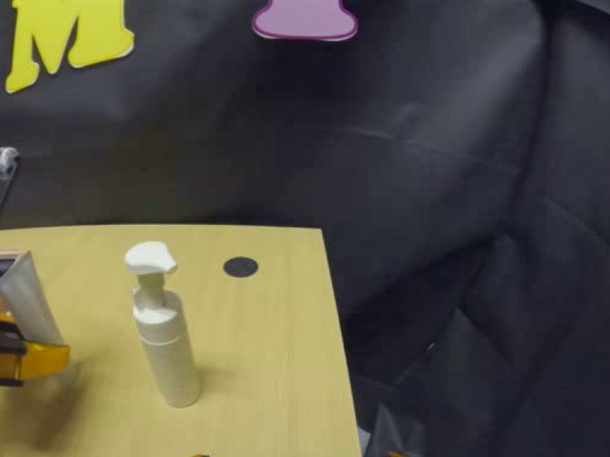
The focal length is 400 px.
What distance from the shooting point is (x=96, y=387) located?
0.361 m

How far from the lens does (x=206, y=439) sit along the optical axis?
1.043ft

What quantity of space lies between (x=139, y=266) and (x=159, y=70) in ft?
1.584

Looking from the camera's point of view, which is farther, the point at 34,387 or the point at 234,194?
the point at 234,194

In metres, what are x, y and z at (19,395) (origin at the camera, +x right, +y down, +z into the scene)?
(-0.360, 0.216, 0.325)

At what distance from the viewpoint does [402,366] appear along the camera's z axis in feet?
3.219

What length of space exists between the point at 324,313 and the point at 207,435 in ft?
0.847

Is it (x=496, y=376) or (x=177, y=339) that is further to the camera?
(x=496, y=376)

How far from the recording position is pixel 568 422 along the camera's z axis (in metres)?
0.522

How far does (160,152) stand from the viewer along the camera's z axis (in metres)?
0.661

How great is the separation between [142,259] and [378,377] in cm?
93.4

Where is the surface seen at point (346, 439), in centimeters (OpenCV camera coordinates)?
(4.5, 24.4, 33.0)

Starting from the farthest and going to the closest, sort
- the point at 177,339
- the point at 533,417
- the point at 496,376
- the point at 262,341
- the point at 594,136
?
the point at 496,376 > the point at 533,417 > the point at 594,136 > the point at 262,341 > the point at 177,339

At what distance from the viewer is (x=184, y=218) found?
73.7cm

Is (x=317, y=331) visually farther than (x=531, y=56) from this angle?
No

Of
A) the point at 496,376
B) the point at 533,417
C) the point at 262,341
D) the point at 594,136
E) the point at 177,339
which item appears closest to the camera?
the point at 177,339

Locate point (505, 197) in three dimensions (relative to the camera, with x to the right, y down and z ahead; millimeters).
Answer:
(425, -91, 728)

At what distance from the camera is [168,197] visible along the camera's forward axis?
711 mm

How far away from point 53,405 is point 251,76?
0.624 metres

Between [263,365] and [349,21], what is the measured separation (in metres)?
0.613

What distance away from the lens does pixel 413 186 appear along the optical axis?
71.2 centimetres

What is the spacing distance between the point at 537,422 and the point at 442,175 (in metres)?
0.625

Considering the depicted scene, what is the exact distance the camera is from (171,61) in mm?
570
